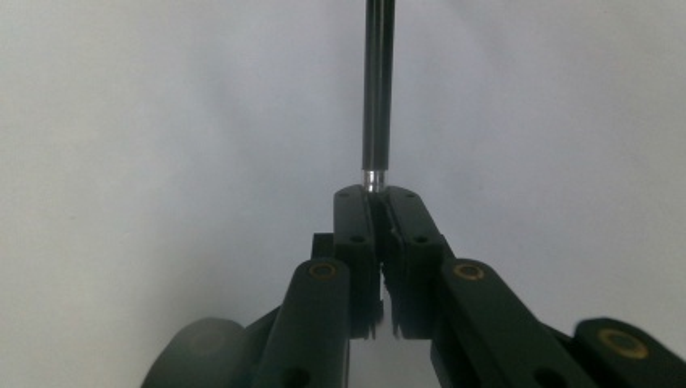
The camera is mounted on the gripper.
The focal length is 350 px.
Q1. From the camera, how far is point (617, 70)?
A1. 4.9 inches

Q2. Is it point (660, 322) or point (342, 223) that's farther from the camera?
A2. point (660, 322)

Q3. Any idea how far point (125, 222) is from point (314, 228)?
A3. 3.2 inches

